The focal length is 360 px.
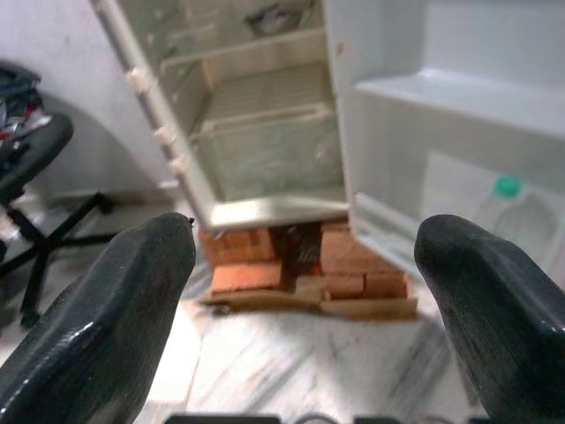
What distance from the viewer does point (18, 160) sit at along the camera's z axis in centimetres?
100.1

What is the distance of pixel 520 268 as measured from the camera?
6.8 cm

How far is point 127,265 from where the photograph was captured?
68 millimetres

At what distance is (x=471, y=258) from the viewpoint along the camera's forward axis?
0.08 meters

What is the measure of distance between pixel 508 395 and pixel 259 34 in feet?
2.71

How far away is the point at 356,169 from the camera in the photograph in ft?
2.19

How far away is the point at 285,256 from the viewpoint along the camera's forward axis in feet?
3.67

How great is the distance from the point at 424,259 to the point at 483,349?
0.03 meters

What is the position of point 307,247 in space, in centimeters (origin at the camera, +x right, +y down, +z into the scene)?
(7.3, 11.4, 117.4)

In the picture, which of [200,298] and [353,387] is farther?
[200,298]

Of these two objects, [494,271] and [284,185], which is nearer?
[494,271]

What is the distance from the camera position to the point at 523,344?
0.06 m

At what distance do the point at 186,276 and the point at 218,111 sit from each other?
34.04 inches

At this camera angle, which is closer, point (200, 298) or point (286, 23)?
point (286, 23)

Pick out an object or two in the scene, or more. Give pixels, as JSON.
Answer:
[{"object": "green cap", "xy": [508, 186]}]

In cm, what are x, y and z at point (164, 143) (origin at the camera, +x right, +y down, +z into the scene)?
(-26.9, -15.4, 80.2)

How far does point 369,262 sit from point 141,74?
0.65 metres

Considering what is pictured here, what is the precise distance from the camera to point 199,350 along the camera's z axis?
0.99 metres
